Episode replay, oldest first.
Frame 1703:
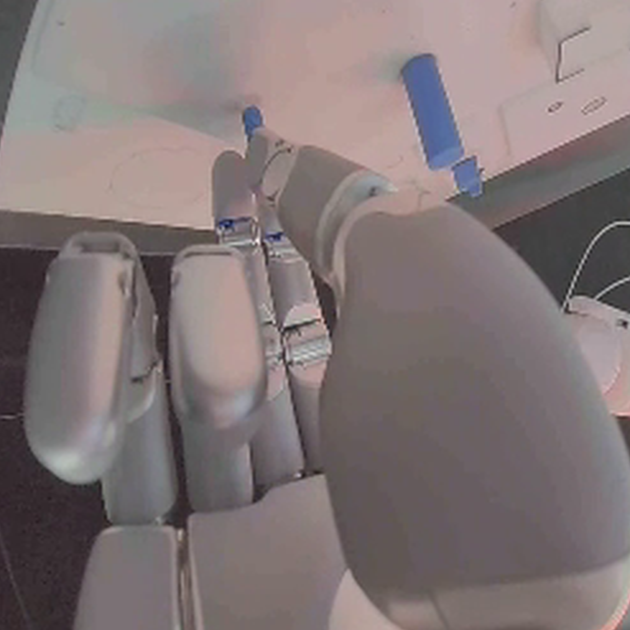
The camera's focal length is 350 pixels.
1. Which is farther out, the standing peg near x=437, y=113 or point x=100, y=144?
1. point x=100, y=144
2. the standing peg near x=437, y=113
1
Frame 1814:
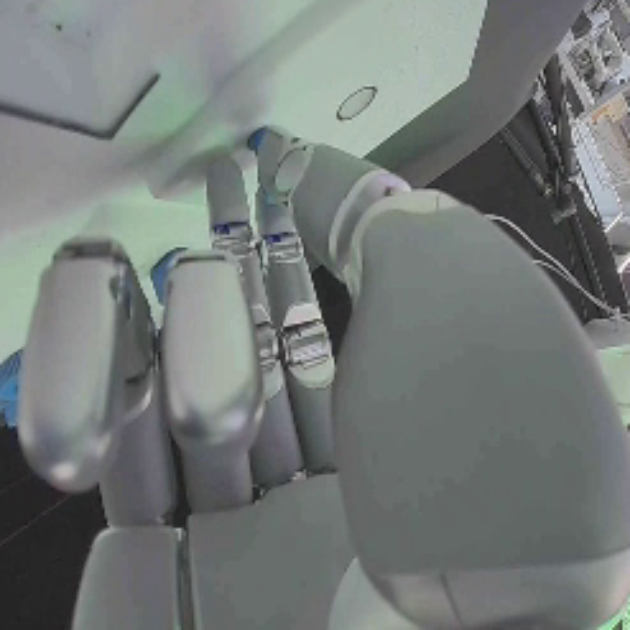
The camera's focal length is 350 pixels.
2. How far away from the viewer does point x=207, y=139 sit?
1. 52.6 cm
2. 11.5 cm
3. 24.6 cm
2
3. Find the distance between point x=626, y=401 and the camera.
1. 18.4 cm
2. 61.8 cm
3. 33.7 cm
3
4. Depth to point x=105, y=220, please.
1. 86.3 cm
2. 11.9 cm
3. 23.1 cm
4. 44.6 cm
2
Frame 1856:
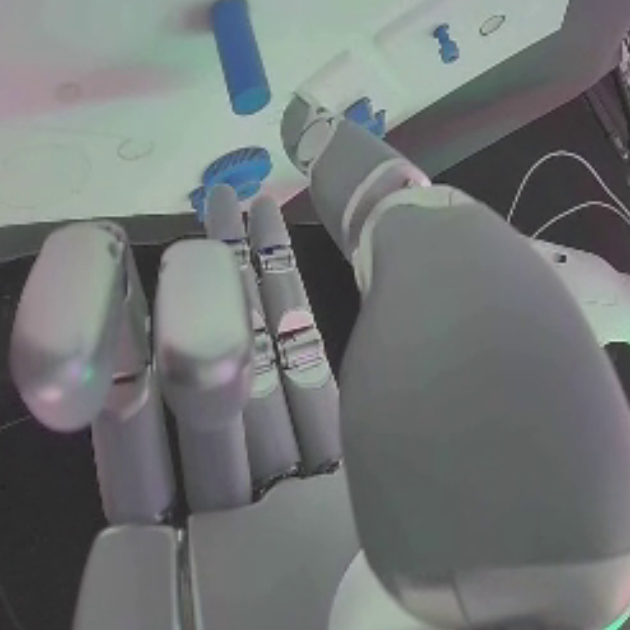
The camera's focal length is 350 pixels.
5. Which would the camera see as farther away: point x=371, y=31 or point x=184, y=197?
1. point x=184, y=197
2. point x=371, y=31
1
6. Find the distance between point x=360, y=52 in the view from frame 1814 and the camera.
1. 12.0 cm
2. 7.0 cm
1
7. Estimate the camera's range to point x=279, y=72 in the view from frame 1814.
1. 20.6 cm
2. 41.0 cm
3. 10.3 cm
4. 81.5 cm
3
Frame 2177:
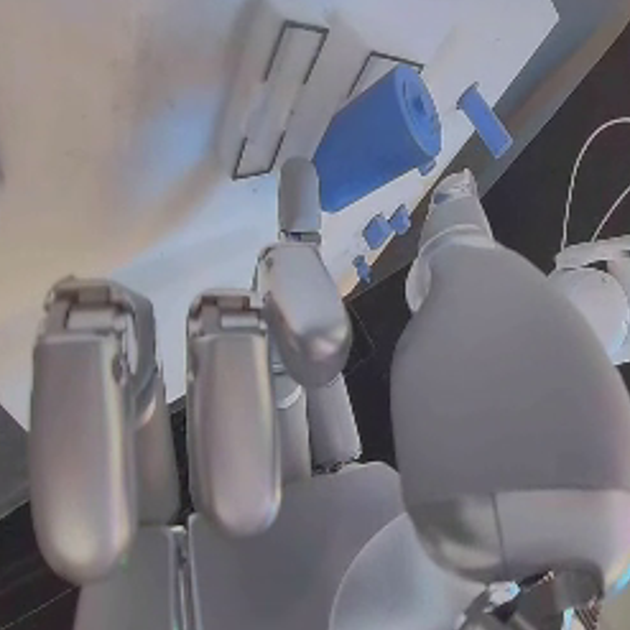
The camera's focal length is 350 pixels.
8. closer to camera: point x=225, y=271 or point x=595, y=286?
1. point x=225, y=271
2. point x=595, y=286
1
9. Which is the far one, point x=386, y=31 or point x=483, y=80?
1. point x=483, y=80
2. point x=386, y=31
1
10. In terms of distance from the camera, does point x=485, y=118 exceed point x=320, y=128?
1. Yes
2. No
1
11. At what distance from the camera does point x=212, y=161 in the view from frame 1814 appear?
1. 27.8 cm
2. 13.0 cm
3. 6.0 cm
2
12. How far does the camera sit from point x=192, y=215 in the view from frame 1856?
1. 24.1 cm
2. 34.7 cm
2
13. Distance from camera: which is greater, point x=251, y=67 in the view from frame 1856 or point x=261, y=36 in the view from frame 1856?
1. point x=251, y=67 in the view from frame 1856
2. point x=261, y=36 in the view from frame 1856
2
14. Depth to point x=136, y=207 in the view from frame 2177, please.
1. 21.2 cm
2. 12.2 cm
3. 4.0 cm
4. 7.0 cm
2
